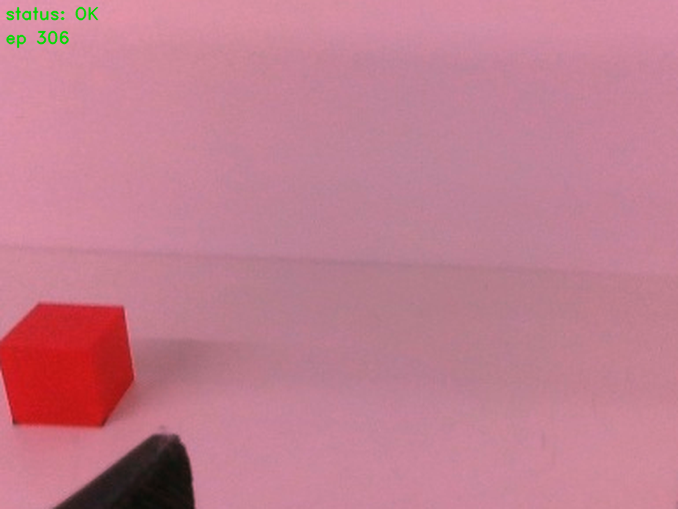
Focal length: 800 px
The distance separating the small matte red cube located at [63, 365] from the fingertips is 0.354 m.
